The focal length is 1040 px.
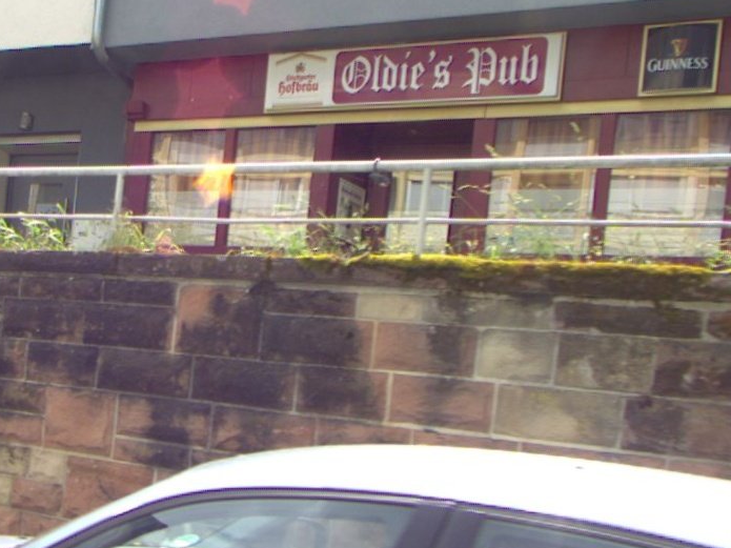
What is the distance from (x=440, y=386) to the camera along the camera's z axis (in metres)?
4.33

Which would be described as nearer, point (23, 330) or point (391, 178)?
point (391, 178)

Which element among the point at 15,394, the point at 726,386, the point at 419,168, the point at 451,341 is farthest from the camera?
the point at 15,394

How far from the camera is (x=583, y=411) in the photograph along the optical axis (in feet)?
13.7

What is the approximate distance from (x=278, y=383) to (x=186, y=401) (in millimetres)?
460

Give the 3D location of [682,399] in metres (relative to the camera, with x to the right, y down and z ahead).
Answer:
(1.10, 0.45, 4.07)

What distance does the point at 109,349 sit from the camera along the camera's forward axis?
4.86 m

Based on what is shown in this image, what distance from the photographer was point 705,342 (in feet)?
13.3

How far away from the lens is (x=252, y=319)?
4.62 meters

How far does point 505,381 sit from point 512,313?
0.84ft

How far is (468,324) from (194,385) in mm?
1234

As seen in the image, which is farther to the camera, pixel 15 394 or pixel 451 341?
pixel 15 394

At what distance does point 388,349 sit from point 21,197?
26.8ft

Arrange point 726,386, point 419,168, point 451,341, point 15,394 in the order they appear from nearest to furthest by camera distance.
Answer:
point 726,386 < point 451,341 < point 419,168 < point 15,394

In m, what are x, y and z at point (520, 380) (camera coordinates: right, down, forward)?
(0.58, 0.40, 4.26)

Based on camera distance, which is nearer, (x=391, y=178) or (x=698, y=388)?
(x=698, y=388)

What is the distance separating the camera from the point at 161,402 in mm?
4714

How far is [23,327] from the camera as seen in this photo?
501 centimetres

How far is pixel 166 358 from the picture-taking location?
474 cm

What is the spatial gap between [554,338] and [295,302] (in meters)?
1.06

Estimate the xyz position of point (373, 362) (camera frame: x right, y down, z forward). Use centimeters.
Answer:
(3, 36, 445)

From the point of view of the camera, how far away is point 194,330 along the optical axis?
469 centimetres

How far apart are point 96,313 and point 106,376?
0.30 metres
